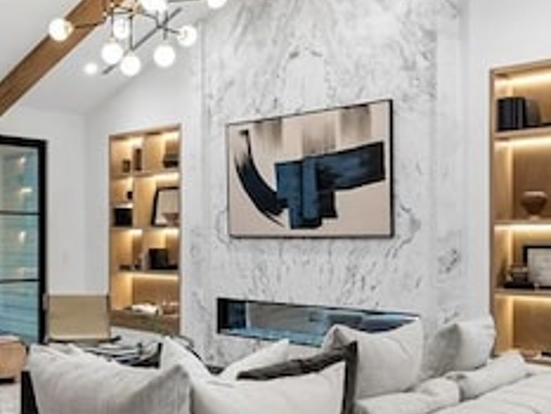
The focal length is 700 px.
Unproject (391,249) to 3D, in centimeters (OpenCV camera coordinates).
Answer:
(84, 34, 573)

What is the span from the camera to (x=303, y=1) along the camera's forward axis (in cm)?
621

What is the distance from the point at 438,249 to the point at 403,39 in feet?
5.28

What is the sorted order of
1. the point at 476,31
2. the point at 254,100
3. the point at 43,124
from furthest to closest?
the point at 43,124, the point at 254,100, the point at 476,31

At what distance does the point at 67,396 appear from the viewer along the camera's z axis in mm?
1896

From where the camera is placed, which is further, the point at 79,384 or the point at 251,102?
the point at 251,102

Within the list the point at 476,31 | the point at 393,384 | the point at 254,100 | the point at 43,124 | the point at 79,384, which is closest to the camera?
the point at 79,384

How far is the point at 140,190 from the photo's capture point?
770cm

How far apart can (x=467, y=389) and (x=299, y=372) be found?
1045 mm

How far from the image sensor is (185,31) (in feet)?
14.9

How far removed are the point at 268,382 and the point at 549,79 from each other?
401cm

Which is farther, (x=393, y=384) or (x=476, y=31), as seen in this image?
(x=476, y=31)

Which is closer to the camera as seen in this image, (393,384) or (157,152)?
(393,384)

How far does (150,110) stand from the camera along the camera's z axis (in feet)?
24.5

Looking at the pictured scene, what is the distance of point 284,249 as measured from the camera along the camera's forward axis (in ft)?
20.7

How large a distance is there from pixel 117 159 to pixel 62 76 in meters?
1.19

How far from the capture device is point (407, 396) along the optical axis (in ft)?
8.90

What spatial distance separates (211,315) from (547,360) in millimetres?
2871

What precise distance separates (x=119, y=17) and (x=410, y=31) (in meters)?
2.26

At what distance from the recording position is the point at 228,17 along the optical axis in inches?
265

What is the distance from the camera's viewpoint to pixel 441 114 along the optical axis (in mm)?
5549

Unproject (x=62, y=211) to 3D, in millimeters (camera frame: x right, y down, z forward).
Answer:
(-2485, 52, 7851)

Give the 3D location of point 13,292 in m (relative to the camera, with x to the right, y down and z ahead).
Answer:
(-2.95, 0.96, 7.42)
